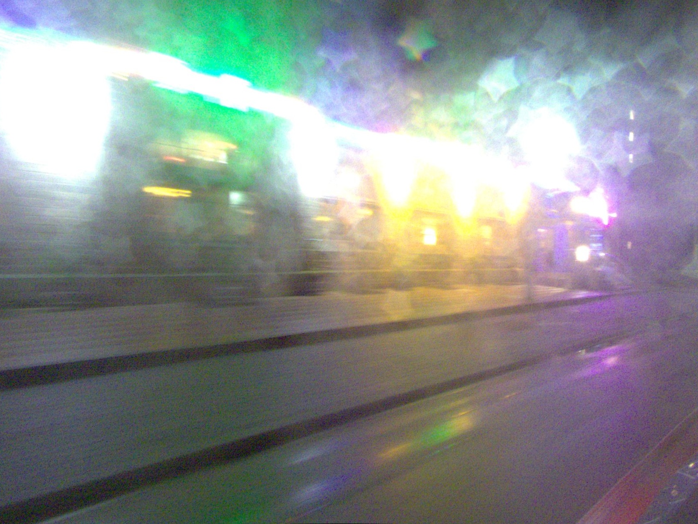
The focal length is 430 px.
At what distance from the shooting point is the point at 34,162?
26.1 ft

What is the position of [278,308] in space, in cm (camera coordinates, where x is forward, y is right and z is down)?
(913, -148, 93)

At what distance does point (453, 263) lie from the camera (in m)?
16.6

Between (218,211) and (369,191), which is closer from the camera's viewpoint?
(218,211)

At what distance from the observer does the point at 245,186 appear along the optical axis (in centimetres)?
1058

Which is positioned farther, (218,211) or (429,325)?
(218,211)

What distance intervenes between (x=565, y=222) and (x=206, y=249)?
15634mm

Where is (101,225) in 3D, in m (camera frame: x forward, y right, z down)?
(8.37, -4.81, -0.69)

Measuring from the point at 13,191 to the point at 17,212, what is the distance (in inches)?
14.7

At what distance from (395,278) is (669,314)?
7.84 m

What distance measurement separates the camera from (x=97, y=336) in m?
6.01

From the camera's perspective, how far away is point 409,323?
8.82 meters

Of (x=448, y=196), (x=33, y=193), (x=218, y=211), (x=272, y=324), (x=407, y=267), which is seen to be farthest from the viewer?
(x=448, y=196)

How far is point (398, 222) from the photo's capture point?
47.7 feet

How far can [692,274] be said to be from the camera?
1097 inches

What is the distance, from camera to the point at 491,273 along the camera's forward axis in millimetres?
18265

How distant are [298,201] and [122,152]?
4.25 metres

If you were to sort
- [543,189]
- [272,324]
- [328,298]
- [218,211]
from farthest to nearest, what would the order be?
[543,189]
[328,298]
[218,211]
[272,324]

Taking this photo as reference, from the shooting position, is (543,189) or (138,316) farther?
(543,189)

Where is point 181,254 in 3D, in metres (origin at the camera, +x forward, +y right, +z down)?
(9.48, -3.69, -0.15)

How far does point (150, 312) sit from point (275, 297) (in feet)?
10.9

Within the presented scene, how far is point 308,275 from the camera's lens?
11.9 m

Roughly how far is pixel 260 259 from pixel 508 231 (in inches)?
500
